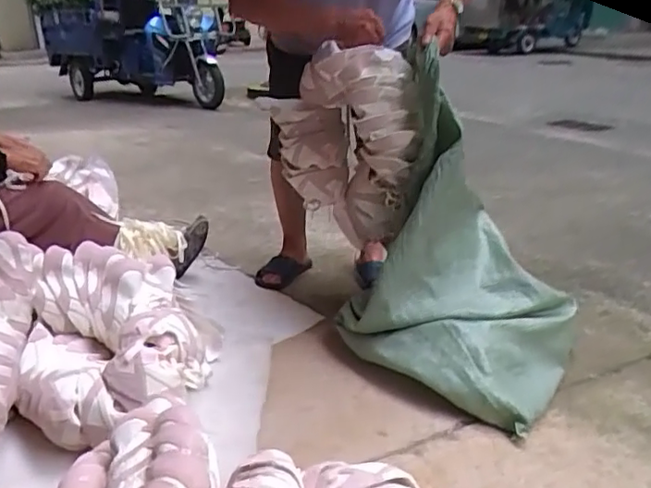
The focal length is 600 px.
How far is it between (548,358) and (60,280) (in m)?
1.030

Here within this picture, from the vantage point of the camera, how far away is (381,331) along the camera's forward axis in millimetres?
1308

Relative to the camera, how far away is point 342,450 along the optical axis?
1108mm

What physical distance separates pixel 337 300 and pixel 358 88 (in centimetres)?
63.9

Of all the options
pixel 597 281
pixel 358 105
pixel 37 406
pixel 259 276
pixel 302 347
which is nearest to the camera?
pixel 37 406

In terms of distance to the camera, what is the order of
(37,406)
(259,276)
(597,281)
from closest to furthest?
(37,406) < (259,276) < (597,281)

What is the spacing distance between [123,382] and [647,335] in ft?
4.573

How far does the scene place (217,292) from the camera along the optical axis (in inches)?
66.29

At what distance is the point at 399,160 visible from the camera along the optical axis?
4.089 ft

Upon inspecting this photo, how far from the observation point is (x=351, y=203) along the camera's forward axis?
1.446 meters

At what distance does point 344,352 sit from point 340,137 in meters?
0.514

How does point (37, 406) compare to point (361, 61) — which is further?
point (361, 61)

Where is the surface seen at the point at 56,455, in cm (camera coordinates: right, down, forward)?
(-48.4, 38.1, 104.9)

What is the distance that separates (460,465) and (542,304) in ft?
1.447

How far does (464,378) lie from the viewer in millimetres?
1153

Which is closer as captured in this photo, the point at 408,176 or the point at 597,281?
the point at 408,176

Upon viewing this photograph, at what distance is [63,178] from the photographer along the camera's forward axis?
1535mm

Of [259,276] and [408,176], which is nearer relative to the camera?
[408,176]

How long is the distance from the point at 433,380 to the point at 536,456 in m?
0.233

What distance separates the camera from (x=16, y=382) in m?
1.016

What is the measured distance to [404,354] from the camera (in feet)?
4.194

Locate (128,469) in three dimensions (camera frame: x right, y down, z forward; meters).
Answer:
(-0.232, 0.265, 0.689)

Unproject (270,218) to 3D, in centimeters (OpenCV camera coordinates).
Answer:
(-21.3, -9.8, 229.0)
